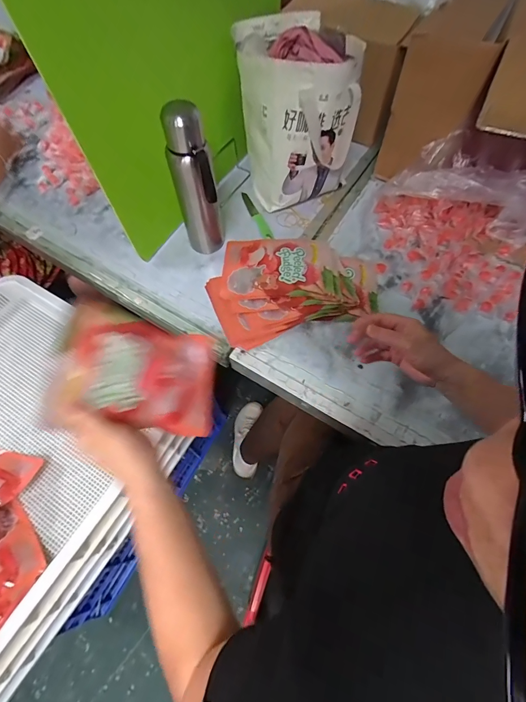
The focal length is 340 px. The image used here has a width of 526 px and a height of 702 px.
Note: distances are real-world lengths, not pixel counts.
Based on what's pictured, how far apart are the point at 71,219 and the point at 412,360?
2.664 feet

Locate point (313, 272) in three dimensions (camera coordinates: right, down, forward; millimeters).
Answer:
(101, -158, 689)

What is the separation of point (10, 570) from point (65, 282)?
797 mm

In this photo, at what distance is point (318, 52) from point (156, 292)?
0.526 m

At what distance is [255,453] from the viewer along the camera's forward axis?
1086 mm

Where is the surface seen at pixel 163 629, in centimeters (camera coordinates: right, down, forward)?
(-9.9, 27.8, 34.0)

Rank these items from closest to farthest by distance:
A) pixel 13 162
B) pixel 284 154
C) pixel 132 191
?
pixel 132 191, pixel 284 154, pixel 13 162

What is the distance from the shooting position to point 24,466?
57.3 centimetres

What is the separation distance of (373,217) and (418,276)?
187 mm

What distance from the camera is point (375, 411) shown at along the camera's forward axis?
0.598m

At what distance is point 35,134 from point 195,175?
68.3cm

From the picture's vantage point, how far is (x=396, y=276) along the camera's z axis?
717 mm

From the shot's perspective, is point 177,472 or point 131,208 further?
point 177,472

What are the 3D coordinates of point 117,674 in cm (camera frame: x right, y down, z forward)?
(-40.3, 89.5, 94.4)

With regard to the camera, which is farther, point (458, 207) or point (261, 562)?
point (261, 562)

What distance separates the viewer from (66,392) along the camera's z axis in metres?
0.392

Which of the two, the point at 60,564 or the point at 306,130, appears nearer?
the point at 60,564

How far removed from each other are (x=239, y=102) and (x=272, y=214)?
0.769 ft

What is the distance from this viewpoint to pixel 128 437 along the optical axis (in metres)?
0.401

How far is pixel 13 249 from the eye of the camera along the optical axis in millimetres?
884

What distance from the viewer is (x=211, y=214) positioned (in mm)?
684

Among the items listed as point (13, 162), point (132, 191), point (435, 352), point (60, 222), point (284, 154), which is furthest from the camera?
point (13, 162)

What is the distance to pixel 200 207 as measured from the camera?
0.659 metres
